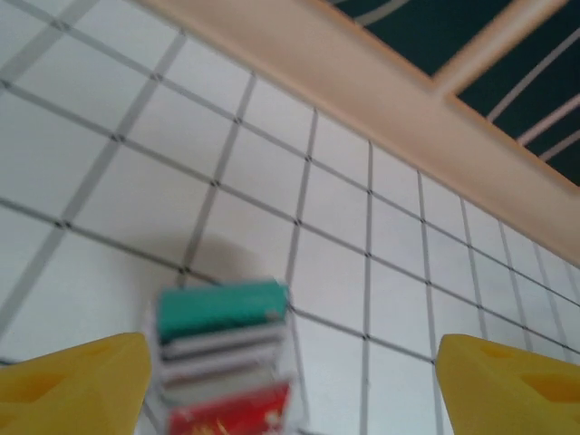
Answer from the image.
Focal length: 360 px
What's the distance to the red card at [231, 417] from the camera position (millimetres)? Approximately 233 millimeters.
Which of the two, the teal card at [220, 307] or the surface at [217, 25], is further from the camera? The surface at [217, 25].
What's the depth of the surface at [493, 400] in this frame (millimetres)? Approximately 70 millimeters.
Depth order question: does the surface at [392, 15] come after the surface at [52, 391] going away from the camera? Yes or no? Yes.
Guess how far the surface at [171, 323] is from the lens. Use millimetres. Approximately 221 millimeters.
